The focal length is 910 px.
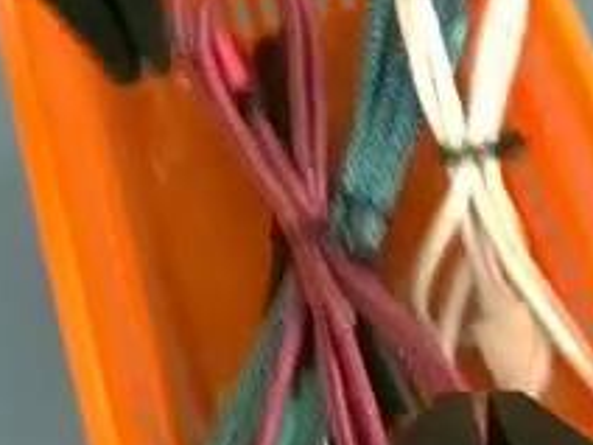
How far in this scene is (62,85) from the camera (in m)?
0.197

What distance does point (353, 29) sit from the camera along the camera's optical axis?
0.219 meters

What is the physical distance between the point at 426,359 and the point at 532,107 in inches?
2.38

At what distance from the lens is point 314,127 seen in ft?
0.648

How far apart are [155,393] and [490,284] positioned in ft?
0.224

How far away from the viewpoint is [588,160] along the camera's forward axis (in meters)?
0.173

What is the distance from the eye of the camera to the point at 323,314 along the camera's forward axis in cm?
17.4

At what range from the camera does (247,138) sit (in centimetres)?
19.7

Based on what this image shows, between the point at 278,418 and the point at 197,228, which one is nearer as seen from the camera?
the point at 278,418

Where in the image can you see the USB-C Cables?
[359,208]

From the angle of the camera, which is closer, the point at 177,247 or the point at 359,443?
the point at 359,443

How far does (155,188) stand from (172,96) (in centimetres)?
2.6

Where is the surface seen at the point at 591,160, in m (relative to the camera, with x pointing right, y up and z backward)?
(0.057, 0.012, -0.171)

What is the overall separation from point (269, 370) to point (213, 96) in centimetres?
6.3

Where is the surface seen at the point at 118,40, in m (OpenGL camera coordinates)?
(-0.027, 0.028, -0.149)

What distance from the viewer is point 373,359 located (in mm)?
172

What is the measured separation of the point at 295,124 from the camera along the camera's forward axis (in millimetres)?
198
